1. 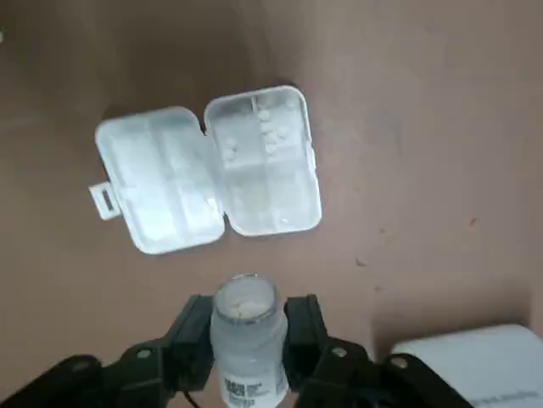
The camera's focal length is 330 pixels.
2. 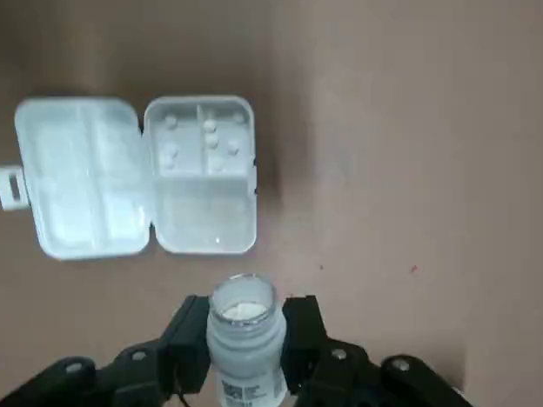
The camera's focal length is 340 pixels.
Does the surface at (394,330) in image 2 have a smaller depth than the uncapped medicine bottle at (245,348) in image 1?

no

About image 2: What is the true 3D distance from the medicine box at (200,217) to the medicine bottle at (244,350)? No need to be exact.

14 centimeters

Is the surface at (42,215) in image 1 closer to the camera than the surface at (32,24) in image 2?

no

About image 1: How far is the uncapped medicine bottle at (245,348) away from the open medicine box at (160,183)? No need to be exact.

18 centimeters

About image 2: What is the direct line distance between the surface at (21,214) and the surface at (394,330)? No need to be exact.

32 centimeters

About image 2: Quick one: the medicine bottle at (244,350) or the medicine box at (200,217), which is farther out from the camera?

the medicine box

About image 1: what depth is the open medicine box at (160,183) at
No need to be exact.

26 centimeters

